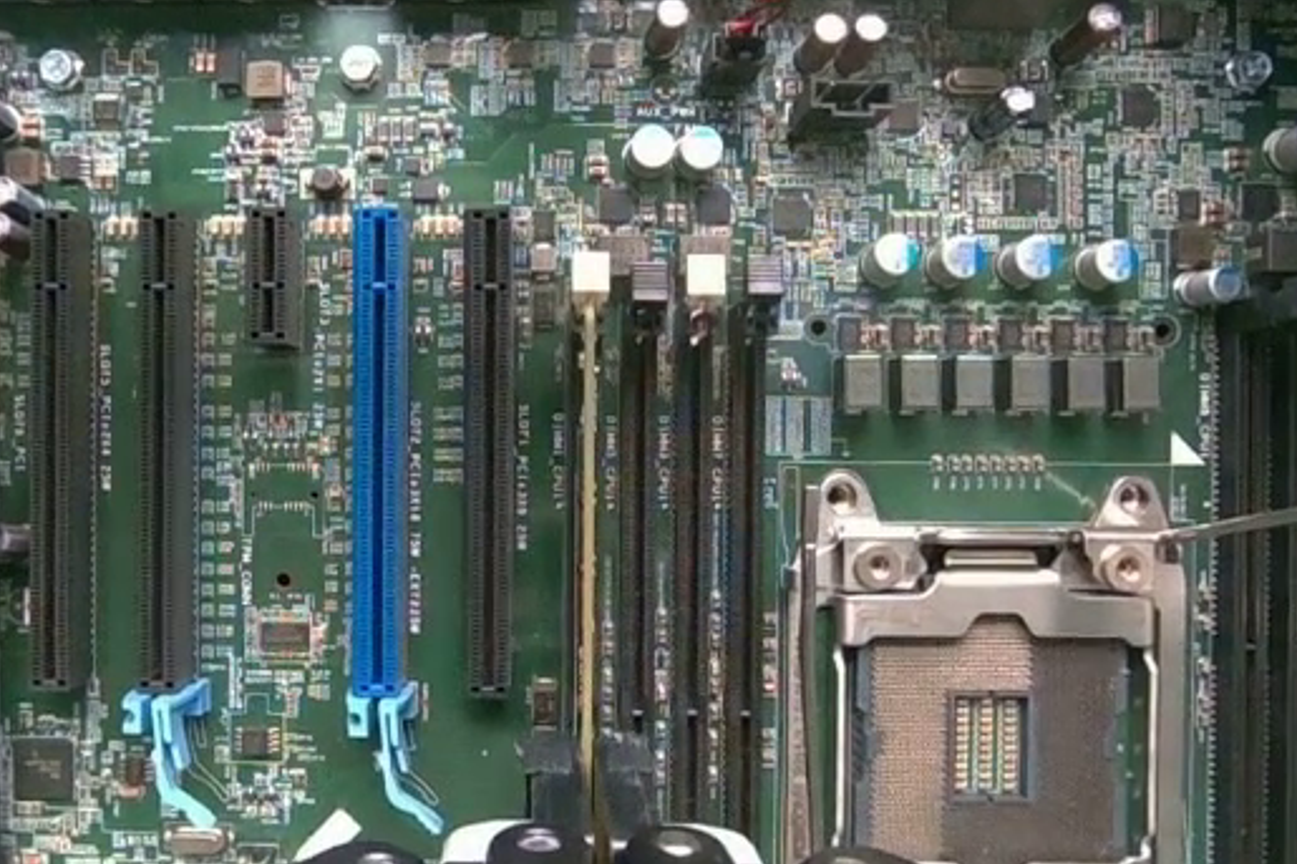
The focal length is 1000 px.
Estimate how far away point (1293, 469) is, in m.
0.184
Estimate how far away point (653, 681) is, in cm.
18.7
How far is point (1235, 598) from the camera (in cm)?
18.4
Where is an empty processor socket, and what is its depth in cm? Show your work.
Pixel: (993, 714)
Edges: (807, 707), (1184, 707)
Apparent size = 1184 - 807 = 377 px
True size ≈ 7.2 cm
Distance = focal length · true size / apparent size = 1000 · 7.2 / 377 = 19.1 cm
